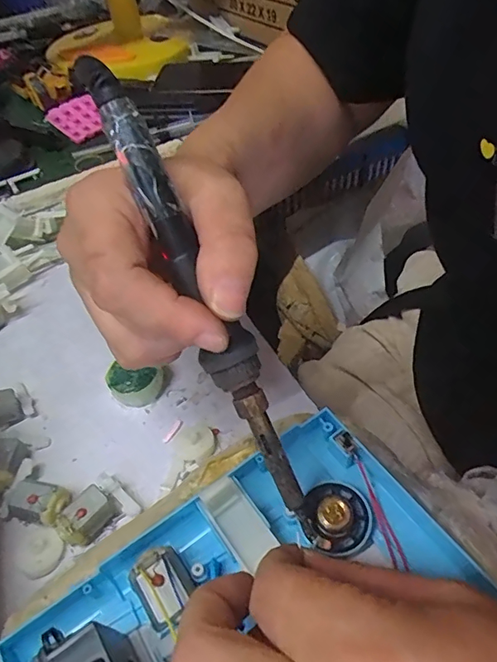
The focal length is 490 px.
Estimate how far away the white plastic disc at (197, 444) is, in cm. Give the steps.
Edge pixels: (173, 445), (216, 445)
Physical span ~ 2.4 cm
Apparent span = 216 - 173 = 43 px
Distance = focal length * physical span / apparent span = 490 * 2.4 / 43 = 27.3 cm
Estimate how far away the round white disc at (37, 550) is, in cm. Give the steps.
Edge pixels: (57, 533), (19, 570)
Physical span ~ 2.6 cm
Apparent span = sqrt((57 - 19)**2 + (570 - 533)**2) = 53 px
Distance = focal length * physical span / apparent span = 490 * 2.6 / 53 = 24.0 cm
